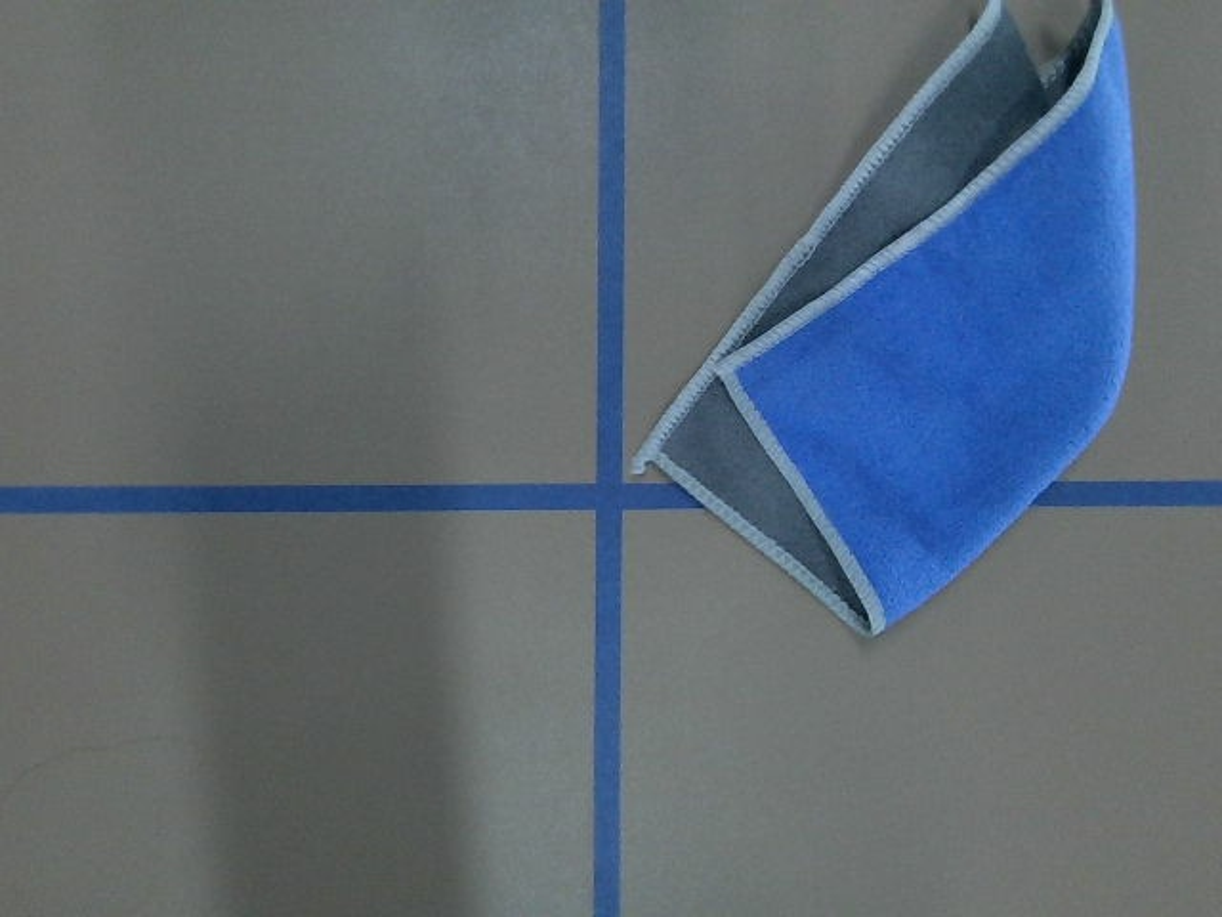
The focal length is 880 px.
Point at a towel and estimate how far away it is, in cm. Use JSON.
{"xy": [927, 358], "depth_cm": 33.9}
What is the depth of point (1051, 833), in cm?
35.0
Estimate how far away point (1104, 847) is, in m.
0.351
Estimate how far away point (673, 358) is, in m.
0.341
